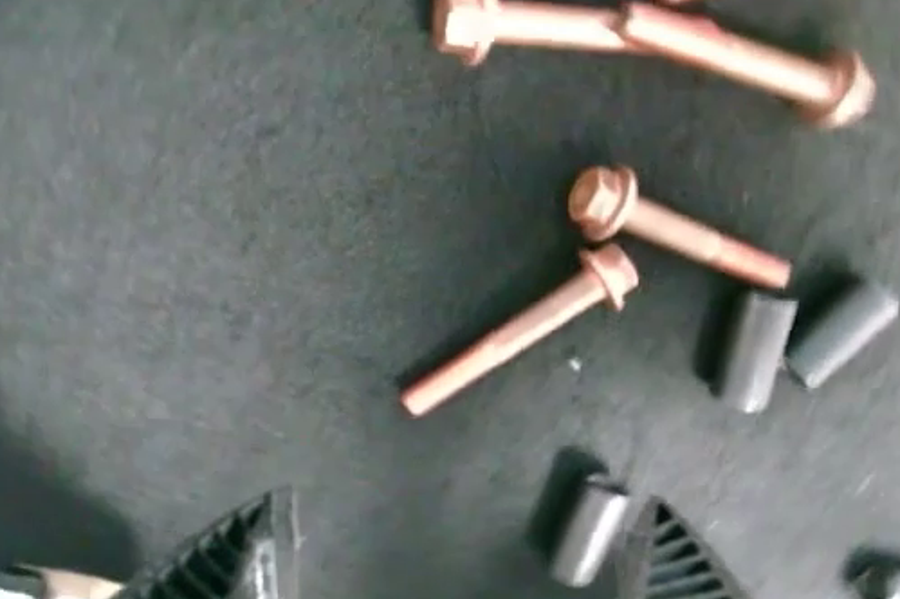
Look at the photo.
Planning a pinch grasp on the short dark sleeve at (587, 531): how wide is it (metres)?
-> 0.017 m
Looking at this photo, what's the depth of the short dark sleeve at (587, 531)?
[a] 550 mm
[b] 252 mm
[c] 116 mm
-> b
